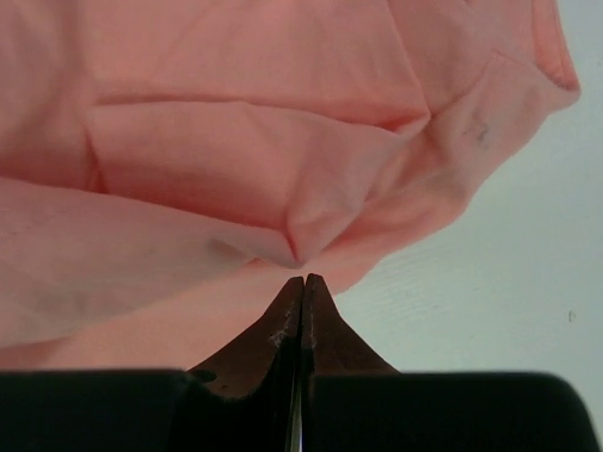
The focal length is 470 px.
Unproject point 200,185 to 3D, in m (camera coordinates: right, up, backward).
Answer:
(-0.033, 0.013, -0.155)

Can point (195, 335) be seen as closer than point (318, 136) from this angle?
No

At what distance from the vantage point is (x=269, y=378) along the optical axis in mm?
74

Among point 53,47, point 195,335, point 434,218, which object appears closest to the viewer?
point 53,47

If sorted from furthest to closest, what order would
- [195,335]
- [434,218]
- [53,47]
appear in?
[195,335] > [434,218] > [53,47]

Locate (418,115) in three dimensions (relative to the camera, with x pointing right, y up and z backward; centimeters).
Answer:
(3.6, 3.4, -14.3)

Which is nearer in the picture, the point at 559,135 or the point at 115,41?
the point at 115,41

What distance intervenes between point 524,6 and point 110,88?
13.9 cm

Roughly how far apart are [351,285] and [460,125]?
8.6 cm

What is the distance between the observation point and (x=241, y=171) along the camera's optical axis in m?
0.152

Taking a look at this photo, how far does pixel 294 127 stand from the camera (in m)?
0.147

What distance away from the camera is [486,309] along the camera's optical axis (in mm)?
222

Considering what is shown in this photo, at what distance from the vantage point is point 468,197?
0.558 feet

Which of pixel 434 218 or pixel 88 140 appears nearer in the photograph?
pixel 88 140

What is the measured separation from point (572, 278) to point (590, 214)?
1.36 inches

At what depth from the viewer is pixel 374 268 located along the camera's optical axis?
202 millimetres

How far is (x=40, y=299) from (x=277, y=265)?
2.79 inches

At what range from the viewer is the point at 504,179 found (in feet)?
0.631

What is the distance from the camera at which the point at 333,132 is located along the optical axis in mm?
143

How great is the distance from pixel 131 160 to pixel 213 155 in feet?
0.086

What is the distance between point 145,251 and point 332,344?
7.0 cm

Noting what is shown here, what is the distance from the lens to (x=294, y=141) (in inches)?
5.83

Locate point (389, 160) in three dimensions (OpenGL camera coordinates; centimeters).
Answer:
(2.8, 2.1, -15.0)
